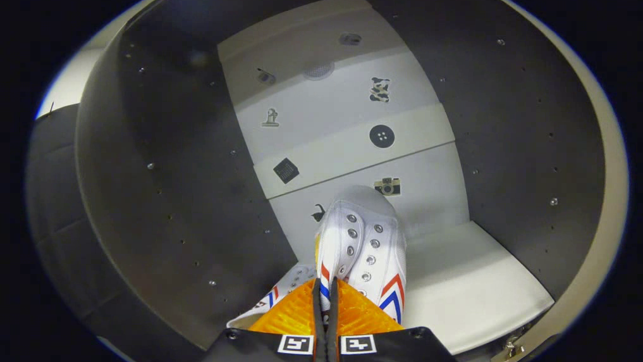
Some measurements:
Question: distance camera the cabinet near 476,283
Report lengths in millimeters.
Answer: 157 millimeters.

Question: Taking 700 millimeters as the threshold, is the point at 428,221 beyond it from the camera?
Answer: No.

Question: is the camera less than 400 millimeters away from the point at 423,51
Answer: Yes.

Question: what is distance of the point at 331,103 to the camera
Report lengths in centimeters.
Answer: 31.3 centimeters.

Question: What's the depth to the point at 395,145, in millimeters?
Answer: 300 millimeters.

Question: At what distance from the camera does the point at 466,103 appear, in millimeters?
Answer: 197 millimeters.

